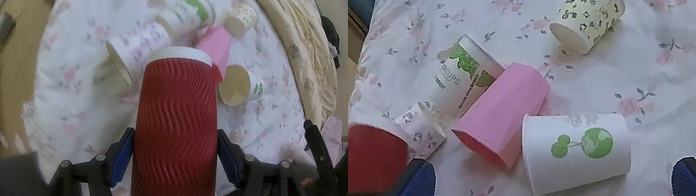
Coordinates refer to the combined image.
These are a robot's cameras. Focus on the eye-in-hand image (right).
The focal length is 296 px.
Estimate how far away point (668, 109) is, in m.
0.27
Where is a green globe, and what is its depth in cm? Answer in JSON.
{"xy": [598, 143], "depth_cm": 21.7}
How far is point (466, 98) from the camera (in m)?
0.32
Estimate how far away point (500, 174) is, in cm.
28.6
